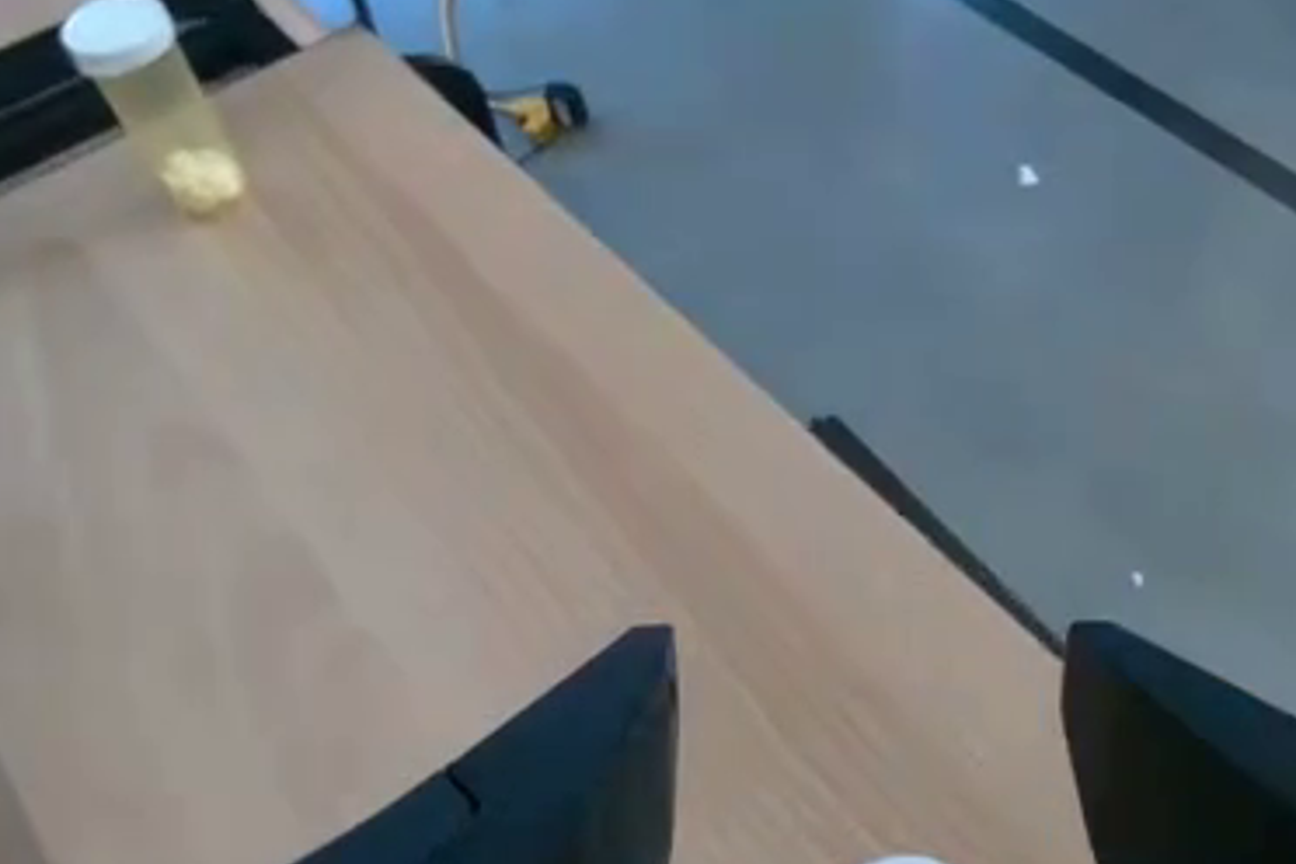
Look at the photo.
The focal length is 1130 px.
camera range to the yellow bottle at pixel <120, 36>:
0.299 m
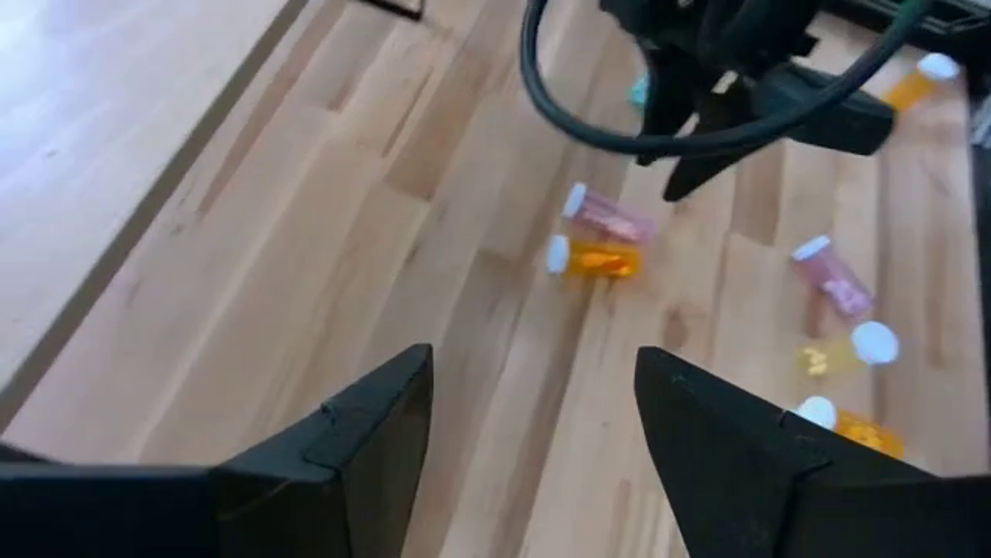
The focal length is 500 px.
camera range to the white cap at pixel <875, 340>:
0.314 m
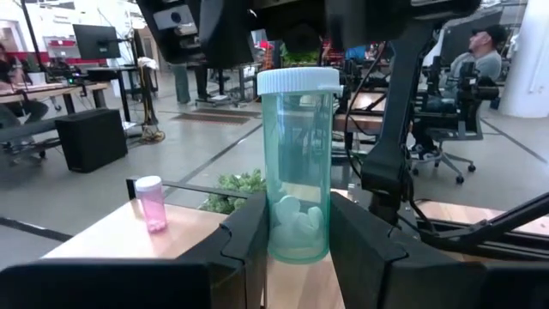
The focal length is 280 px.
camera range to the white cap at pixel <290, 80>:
0.084 m
